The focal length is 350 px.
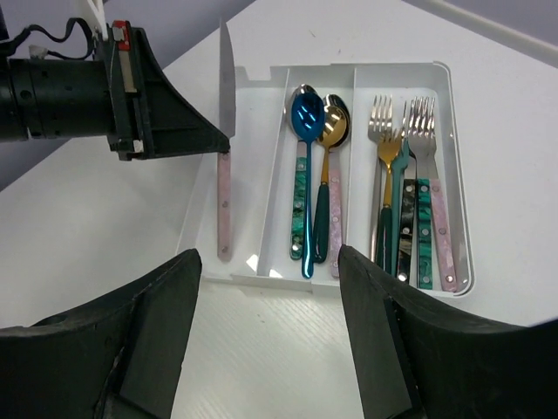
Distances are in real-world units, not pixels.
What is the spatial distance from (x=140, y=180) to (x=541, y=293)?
0.431 meters

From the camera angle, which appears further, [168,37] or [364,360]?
[168,37]

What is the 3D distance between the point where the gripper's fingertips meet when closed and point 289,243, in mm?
196

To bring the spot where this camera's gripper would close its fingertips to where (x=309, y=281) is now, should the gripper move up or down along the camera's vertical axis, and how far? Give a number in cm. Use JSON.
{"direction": "down", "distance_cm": 4.4}

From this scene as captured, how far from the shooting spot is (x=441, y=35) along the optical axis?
46.0 cm

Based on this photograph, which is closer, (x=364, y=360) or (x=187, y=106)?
(x=364, y=360)

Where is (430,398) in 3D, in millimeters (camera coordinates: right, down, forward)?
(28, 35, 64)

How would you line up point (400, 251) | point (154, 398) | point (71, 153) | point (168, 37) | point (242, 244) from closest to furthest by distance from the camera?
point (154, 398) → point (400, 251) → point (242, 244) → point (71, 153) → point (168, 37)

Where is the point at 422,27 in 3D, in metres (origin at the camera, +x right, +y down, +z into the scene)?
(0.195, -0.254, 0.470)

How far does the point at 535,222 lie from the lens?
0.334 metres

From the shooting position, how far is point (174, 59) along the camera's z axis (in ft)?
1.737

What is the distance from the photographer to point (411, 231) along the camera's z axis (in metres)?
0.328

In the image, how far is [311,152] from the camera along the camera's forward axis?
0.392 m

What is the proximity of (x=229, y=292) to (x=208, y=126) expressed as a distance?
0.160 metres

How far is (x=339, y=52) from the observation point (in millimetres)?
467

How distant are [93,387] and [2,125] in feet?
0.777

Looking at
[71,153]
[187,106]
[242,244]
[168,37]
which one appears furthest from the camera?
[168,37]

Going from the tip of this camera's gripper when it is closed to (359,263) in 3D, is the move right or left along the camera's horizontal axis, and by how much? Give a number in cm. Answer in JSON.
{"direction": "right", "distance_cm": 3.3}

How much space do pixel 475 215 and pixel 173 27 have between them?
18.64 inches

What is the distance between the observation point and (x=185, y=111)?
0.287 metres

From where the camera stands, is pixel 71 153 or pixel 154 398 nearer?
pixel 154 398

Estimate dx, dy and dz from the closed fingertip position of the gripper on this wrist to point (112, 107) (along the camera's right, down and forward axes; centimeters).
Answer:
(-11.9, -9.6, 10.3)

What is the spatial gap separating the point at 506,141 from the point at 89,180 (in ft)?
1.606

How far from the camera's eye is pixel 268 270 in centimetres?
34.2

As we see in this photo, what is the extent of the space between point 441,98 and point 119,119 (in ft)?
1.095

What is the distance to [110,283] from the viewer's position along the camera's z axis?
36.1 centimetres

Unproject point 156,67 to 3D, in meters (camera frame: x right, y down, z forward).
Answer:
(-0.097, -0.112, 0.266)
